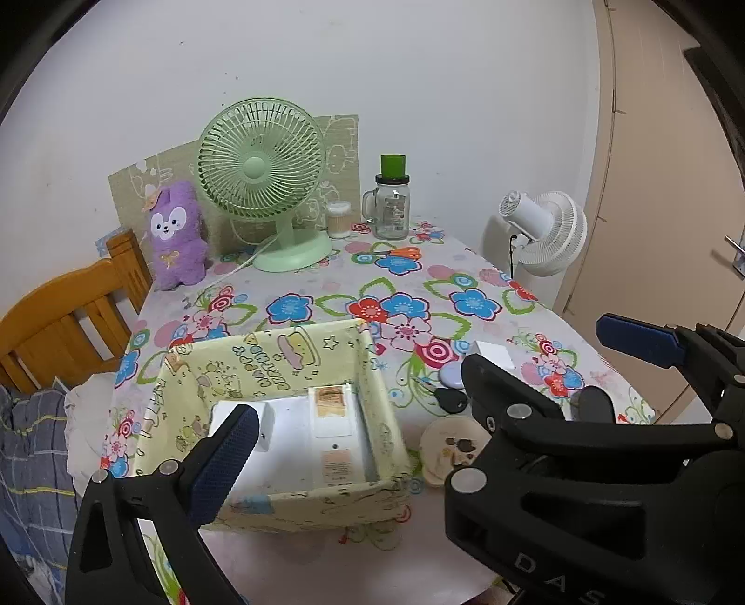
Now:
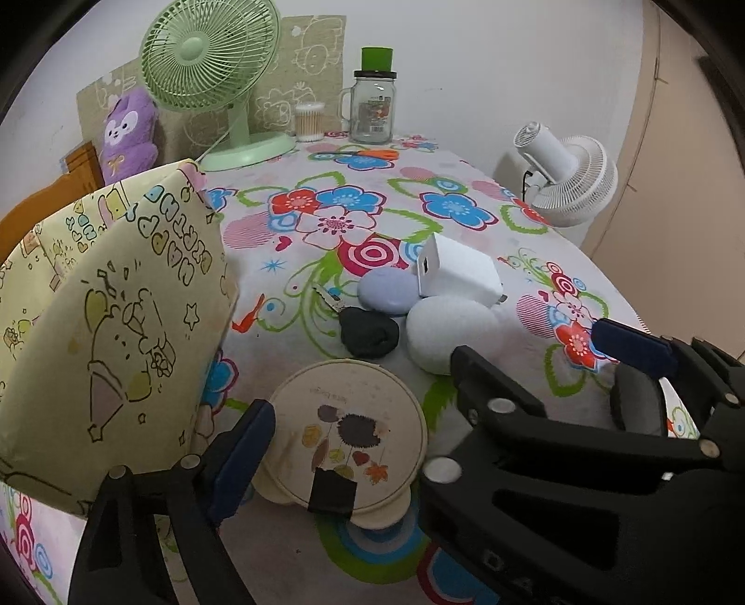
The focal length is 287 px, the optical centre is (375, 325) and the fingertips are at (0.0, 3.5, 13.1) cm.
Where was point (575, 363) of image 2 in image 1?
[556, 396]
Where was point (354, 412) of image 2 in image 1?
[461, 438]
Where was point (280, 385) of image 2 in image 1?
[421, 435]
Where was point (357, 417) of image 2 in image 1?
[463, 440]
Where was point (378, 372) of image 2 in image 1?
[464, 419]
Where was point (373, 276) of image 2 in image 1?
[445, 368]
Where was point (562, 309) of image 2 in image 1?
[547, 366]
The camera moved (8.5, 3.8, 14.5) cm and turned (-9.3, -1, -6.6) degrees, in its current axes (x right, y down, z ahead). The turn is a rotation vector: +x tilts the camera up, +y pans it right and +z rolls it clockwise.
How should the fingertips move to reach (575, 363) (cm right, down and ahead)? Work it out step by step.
Match in image 1: (556, 396)
Lens distortion: too large to triangulate
Depth ≈ 15.4 cm
Right of the camera ≈ 13.1 cm
Down from the camera ≈ 2.5 cm
Offset = (right, down, depth) - fingertips = (13.1, 2.5, 15.4) - (0.0, 3.5, 13.1) = (13.1, -1.0, 2.3) cm
If I closed now, would that point be between the fingertips? no
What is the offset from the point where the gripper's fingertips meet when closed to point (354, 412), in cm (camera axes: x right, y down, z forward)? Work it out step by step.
Match in image 1: (461, 438)
Lens distortion: too large to triangulate
Depth ≈ 12.3 cm
Right of the camera ≈ -0.9 cm
Down from the camera ≈ 3.9 cm
Offset = (right, down, depth) - fingertips = (-0.9, 3.9, 12.3) - (0.0, 3.5, 13.1) = (-0.9, 0.4, -0.8) cm
If I closed now, would that point be between the fingertips? yes
